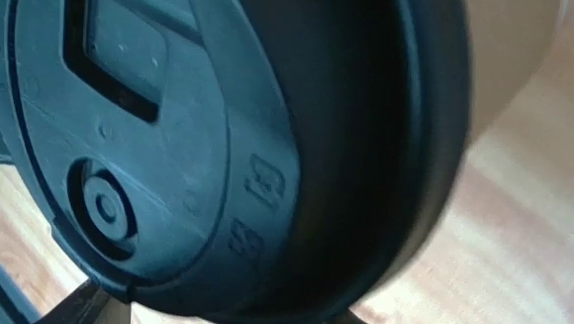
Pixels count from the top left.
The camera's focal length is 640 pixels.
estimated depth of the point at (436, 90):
75mm
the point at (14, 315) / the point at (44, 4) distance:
390mm
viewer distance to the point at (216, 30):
69mm
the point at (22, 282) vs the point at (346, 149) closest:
The point at (346, 149)
